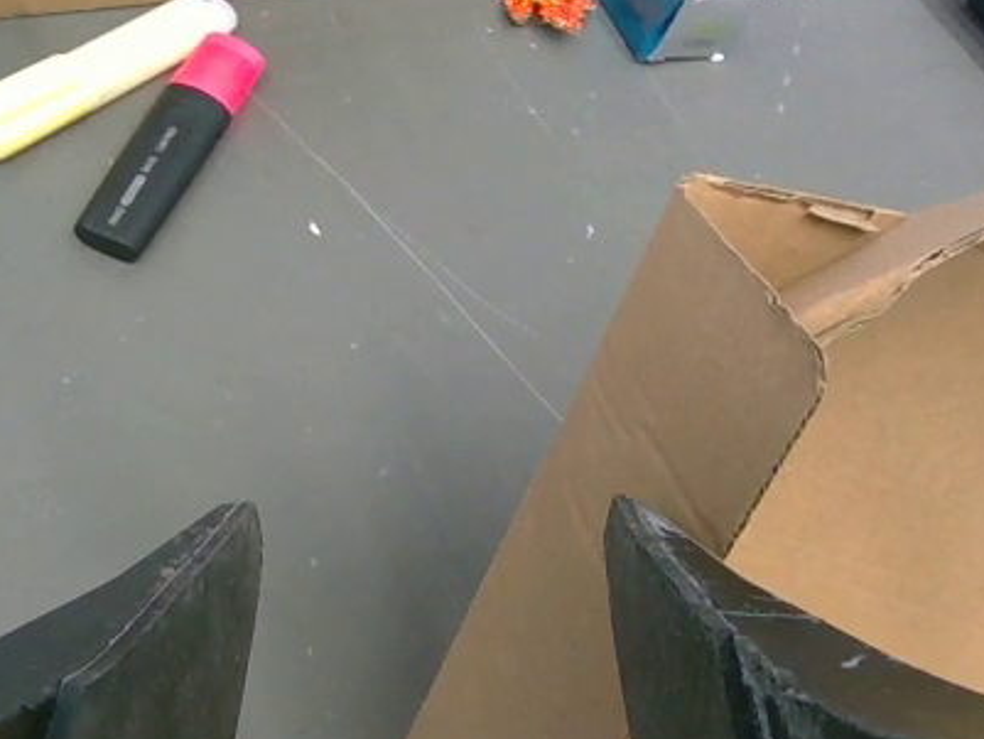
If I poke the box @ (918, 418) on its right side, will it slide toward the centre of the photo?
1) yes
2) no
1
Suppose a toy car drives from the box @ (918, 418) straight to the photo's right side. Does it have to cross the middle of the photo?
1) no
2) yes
1
